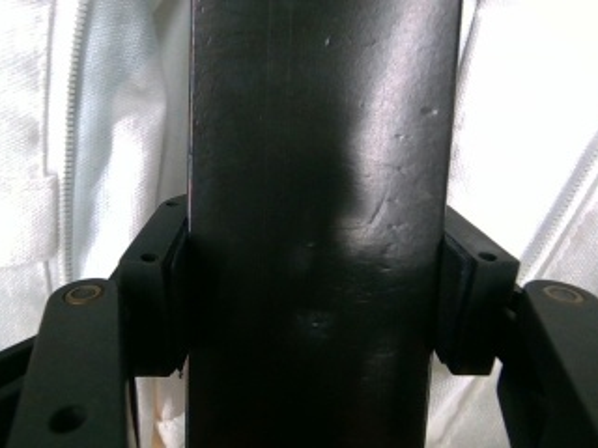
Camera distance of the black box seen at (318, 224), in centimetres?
8
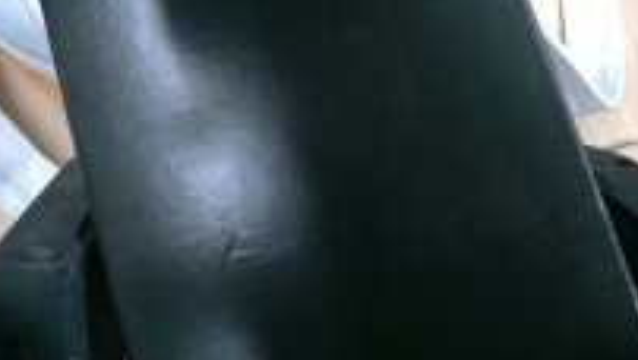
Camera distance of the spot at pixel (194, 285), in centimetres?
6
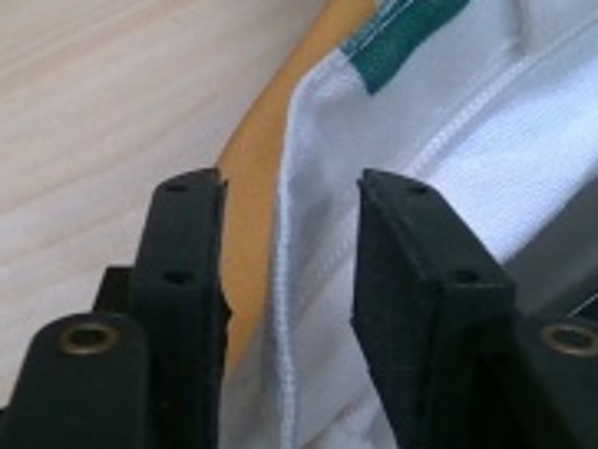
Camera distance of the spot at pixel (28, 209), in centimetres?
19
